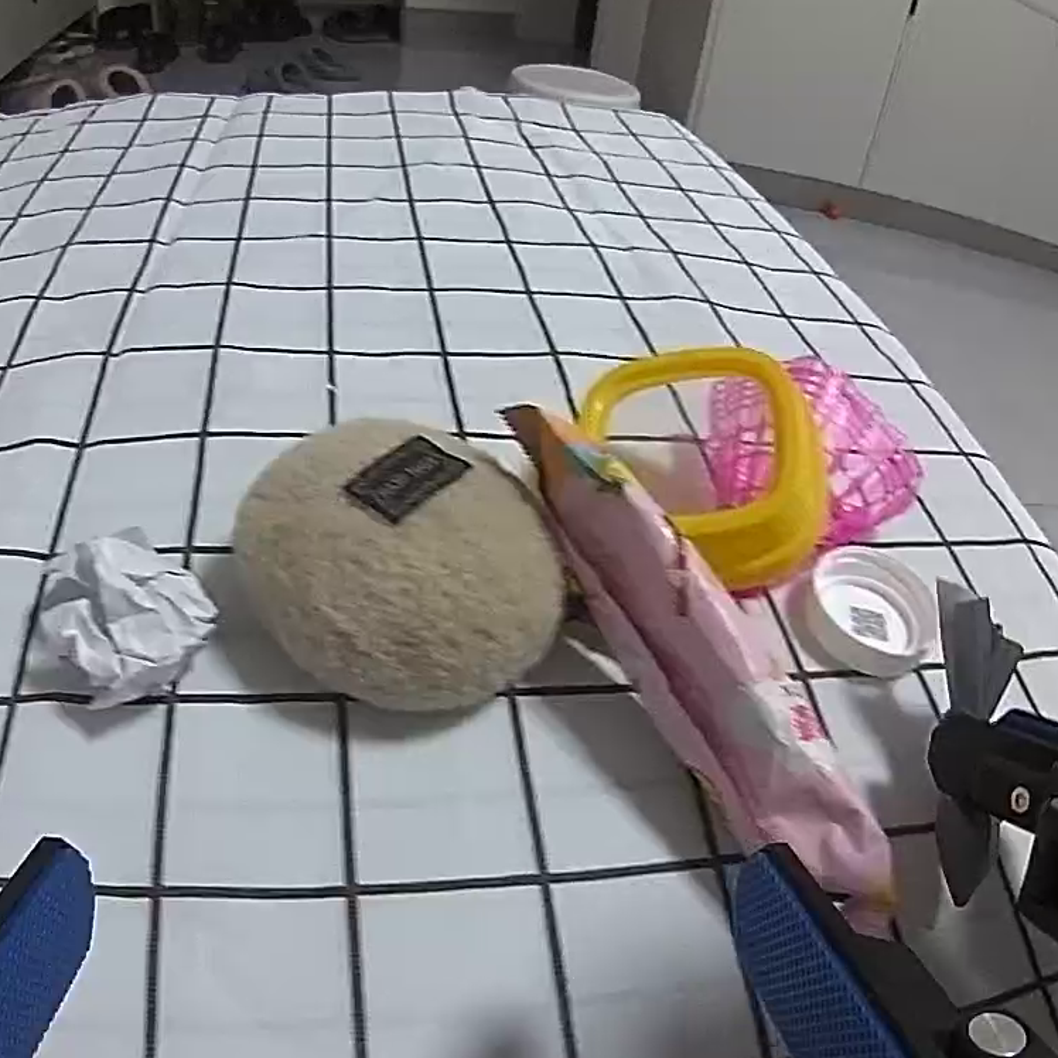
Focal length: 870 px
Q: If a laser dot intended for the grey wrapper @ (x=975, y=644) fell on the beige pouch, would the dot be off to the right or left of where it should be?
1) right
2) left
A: 2
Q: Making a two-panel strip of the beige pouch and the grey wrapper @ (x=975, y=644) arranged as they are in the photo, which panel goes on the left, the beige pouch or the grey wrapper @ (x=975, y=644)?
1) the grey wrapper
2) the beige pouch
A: 2
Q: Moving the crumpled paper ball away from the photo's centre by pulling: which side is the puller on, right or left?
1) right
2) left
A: 2
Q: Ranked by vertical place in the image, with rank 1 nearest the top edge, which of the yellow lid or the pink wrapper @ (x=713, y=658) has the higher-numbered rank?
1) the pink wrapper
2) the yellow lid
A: 1
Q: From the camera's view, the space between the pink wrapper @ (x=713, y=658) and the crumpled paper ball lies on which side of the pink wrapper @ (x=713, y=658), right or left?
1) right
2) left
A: 2
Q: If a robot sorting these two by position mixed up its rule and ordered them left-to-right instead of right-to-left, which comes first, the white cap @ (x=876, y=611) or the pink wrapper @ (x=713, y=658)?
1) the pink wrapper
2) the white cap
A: 1
